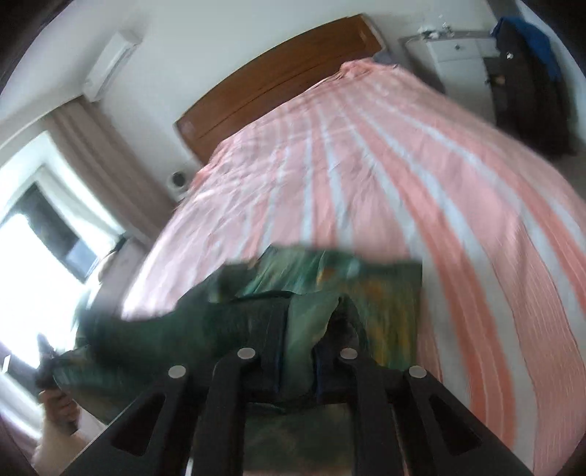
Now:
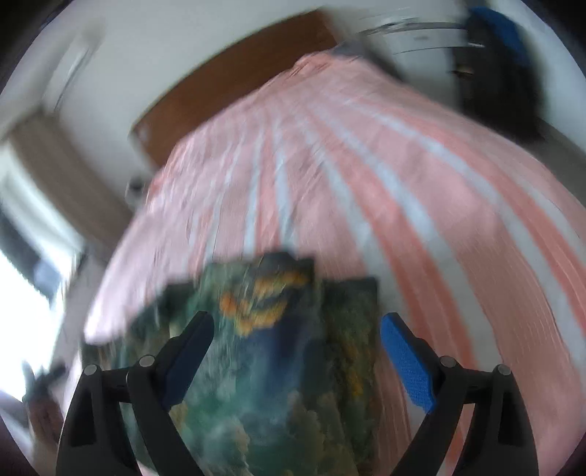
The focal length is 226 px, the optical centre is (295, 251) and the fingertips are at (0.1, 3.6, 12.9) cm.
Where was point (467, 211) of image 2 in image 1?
[497, 216]
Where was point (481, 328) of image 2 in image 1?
[504, 316]
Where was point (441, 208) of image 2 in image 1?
[475, 212]
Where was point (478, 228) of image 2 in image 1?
[505, 231]
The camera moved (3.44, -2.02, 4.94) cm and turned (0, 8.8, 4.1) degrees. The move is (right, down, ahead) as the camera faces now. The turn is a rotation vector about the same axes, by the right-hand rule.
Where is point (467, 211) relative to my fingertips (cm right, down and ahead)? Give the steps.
In image 1: (497, 216)
Lens distortion: too large to triangulate
Estimated depth ≈ 22.9 cm
Right of the camera ≈ 22.5 cm
Down from the camera ≈ -5.3 cm
Offset = (right, down, depth) - fingertips = (22.5, -5.3, 22.9) - (0.1, 3.6, 12.9) = (22.4, -8.9, 10.0) cm
Would closing now pinch that exact spot? no
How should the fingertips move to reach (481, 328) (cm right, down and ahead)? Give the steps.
In image 1: (504, 316)
Lens distortion: too large to triangulate
Estimated depth ≈ 15.8 cm
Right of the camera ≈ 18.4 cm
Down from the camera ≈ 7.7 cm
Offset = (right, down, depth) - fingertips = (18.4, 7.7, 15.8) - (0.1, 3.6, 12.9) = (18.3, 4.1, 2.9) cm
Would closing now pinch that exact spot? no
